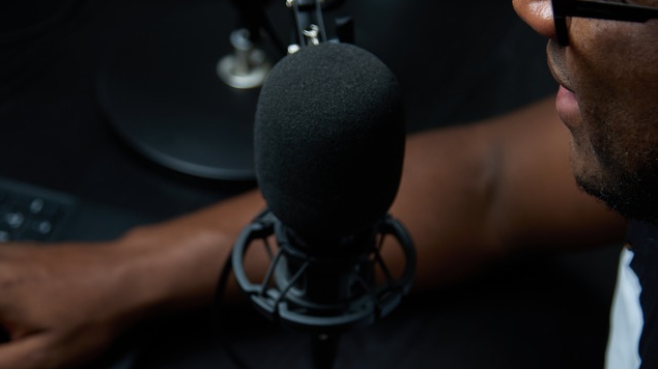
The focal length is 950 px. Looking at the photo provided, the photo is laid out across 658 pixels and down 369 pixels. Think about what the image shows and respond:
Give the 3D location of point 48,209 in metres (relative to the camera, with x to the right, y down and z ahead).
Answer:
(-0.26, 0.02, 0.88)

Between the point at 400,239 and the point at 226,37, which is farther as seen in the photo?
the point at 226,37

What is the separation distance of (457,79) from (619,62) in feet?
1.77

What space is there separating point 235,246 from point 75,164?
0.43m

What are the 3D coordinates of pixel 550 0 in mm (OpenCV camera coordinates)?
(125, -104, 540)

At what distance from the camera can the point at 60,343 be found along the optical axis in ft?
2.53

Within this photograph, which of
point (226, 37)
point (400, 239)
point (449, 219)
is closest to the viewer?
point (400, 239)

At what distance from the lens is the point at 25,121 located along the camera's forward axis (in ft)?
3.24

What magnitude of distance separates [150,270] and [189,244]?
4 centimetres

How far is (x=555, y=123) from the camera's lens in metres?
0.88

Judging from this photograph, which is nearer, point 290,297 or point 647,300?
point 290,297

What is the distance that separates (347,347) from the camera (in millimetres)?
819

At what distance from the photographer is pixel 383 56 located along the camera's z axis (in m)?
1.07

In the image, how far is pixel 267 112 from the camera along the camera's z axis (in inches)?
18.5

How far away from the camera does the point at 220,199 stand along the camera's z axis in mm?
928

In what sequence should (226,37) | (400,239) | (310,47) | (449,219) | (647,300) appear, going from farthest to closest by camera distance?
(226,37)
(449,219)
(647,300)
(400,239)
(310,47)

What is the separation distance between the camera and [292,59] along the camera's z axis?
478mm

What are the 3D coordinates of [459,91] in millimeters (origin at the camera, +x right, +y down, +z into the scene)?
(144, -102, 1056)

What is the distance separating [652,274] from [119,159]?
519 millimetres

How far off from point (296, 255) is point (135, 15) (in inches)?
26.4

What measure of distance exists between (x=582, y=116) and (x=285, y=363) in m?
0.35

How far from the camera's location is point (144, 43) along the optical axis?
1037 mm
